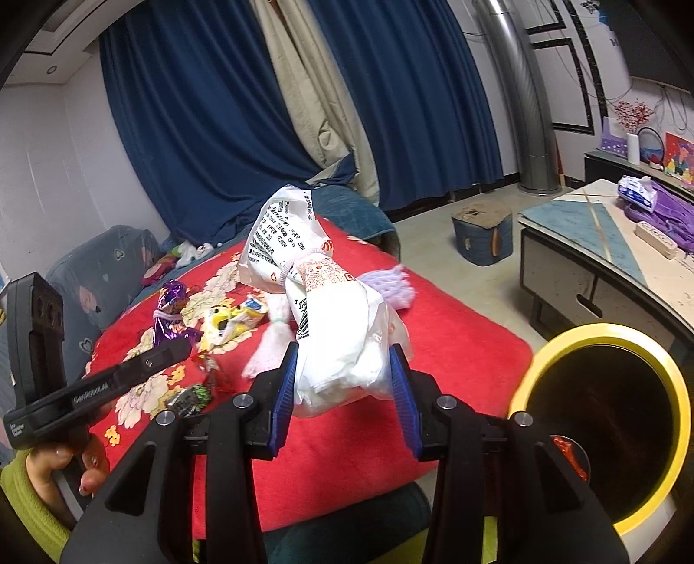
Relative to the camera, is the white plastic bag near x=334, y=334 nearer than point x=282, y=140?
Yes.
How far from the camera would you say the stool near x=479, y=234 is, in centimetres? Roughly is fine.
Approx. 114 centimetres.
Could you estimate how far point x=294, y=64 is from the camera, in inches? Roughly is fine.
Approx. 49 inches.
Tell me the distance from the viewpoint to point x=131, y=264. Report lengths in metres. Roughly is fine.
Approx. 1.35 metres.
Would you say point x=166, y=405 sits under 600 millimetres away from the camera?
Yes.
